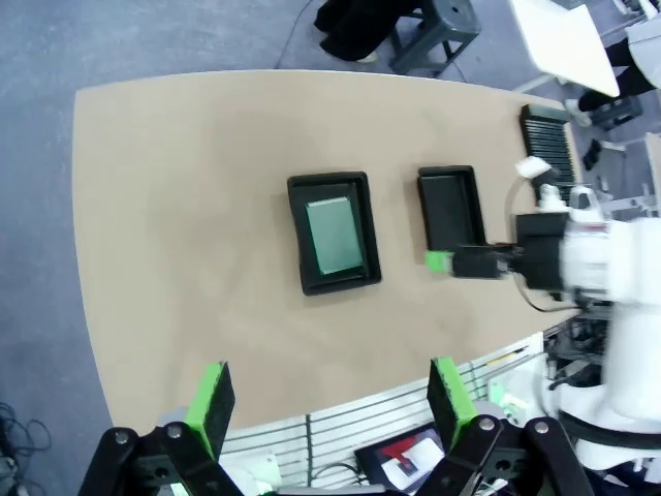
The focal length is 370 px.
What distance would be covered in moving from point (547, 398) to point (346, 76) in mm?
882

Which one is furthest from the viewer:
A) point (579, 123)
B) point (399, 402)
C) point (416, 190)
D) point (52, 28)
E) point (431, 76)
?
point (579, 123)

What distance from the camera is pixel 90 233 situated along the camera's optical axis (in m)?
0.491

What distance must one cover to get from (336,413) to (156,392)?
0.397m

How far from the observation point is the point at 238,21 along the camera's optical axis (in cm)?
140.9

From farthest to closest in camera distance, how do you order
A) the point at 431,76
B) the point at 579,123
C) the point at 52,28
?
the point at 579,123 → the point at 431,76 → the point at 52,28

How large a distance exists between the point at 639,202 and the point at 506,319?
4.125 feet

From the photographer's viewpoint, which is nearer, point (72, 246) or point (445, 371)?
point (445, 371)

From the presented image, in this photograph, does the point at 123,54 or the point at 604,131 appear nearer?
the point at 123,54

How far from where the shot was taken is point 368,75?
0.660 m

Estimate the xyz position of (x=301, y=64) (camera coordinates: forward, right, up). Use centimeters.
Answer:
(150.6, -13.1, 83.7)

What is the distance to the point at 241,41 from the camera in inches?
55.78

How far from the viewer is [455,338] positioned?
2.312ft

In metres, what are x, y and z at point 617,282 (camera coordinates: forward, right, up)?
(0.294, 0.287, -0.029)

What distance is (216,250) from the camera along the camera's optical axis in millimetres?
559

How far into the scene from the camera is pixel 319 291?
58.6 cm

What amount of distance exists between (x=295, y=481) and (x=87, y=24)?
187.4 cm

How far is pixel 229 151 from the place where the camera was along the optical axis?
570 millimetres

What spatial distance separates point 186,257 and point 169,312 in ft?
0.291

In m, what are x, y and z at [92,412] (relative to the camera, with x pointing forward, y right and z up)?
(1.199, -0.969, -0.649)

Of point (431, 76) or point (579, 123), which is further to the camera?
point (579, 123)

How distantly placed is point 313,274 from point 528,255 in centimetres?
34.5

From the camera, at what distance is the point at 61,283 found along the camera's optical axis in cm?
117.7
